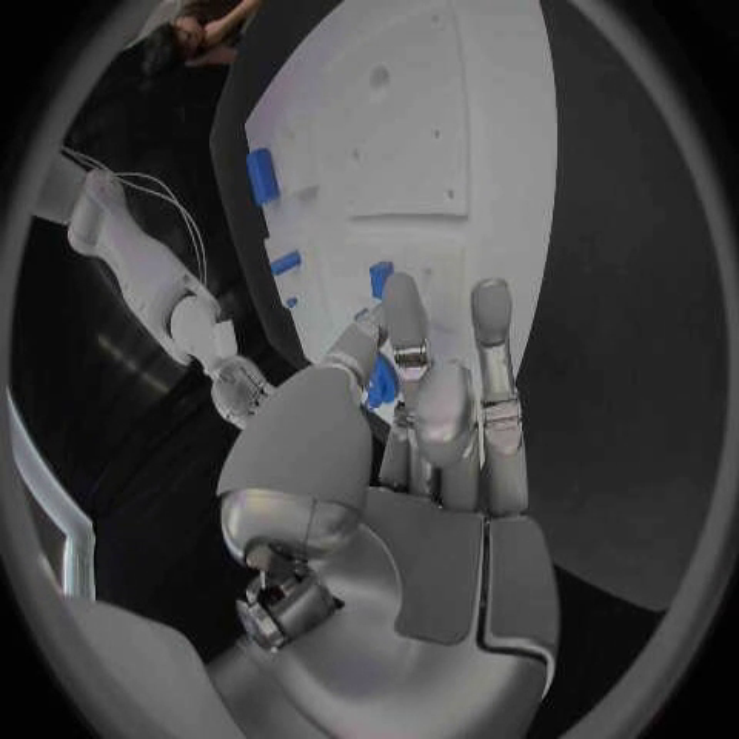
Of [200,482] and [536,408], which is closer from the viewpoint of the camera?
[536,408]

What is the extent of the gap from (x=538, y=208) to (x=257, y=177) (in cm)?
28.8

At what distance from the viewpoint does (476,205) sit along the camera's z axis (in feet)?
0.336

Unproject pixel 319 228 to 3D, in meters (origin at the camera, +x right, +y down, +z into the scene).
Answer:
(-0.058, -0.124, 0.208)

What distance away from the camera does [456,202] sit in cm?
10.4

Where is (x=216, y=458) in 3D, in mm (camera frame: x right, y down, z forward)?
(-734, 336, 798)

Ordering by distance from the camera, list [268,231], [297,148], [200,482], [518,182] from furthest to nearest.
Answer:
1. [200,482]
2. [268,231]
3. [297,148]
4. [518,182]

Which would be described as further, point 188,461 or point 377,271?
point 188,461

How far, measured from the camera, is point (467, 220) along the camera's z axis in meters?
0.111

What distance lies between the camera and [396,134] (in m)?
0.104

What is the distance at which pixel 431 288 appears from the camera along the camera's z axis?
0.483 feet

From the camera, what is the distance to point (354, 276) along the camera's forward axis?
7.98 inches

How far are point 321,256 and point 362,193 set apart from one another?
0.329 feet

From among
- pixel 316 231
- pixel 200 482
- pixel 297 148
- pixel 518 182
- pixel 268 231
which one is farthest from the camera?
pixel 200 482

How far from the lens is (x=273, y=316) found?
0.482m

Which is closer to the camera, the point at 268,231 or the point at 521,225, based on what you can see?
the point at 521,225

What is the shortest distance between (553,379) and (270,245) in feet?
1.228

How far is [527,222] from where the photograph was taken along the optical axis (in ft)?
0.285

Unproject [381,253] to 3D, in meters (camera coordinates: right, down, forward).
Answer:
(0.008, -0.077, 0.165)

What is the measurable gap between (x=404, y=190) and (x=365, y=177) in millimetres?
37

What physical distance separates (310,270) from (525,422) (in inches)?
10.33

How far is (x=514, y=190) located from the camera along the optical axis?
8.3 cm

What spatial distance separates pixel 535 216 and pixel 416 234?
0.082 metres
